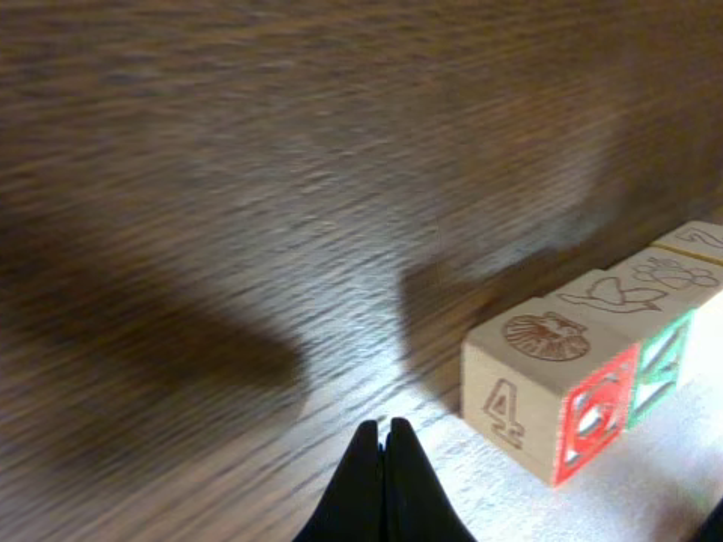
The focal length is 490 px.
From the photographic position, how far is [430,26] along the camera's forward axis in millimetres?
89

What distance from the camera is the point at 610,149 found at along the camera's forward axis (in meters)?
0.134

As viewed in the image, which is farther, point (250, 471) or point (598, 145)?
point (598, 145)

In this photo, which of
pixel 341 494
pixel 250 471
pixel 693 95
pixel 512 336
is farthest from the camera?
pixel 693 95

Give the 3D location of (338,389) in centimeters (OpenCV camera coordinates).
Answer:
(-0.5, 2.5, 10.5)

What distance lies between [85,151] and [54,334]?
0.026 metres

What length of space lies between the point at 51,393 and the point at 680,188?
190 millimetres

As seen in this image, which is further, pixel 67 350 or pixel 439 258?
pixel 439 258

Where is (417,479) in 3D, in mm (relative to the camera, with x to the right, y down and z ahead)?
(8, 30, 70)

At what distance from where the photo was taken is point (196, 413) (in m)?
0.088

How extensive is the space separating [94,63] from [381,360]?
0.249 feet

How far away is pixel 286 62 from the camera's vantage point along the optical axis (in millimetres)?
77

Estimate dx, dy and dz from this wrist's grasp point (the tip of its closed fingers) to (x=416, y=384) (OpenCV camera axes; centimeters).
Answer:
(0.9, -0.6, 2.4)

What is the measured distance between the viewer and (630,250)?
16.0 centimetres

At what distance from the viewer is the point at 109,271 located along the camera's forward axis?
73mm

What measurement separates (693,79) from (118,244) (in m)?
0.170

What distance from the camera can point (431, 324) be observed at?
11.5 cm

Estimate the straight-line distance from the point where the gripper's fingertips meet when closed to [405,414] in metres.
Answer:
0.026

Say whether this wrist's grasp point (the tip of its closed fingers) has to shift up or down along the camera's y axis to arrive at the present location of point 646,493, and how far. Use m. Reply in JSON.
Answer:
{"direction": "down", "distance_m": 0.091}

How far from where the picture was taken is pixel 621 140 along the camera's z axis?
136 millimetres

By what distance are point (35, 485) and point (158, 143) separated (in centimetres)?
5.5

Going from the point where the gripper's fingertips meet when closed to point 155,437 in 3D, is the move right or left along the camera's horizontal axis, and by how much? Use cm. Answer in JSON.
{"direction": "left", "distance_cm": 3.9}

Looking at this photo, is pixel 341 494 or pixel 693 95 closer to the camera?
pixel 341 494

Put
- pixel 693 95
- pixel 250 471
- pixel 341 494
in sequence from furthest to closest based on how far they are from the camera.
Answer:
pixel 693 95
pixel 250 471
pixel 341 494

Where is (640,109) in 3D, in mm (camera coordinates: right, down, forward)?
(81, -47, 137)

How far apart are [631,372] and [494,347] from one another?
0.114 feet

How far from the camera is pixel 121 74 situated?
6.6 centimetres
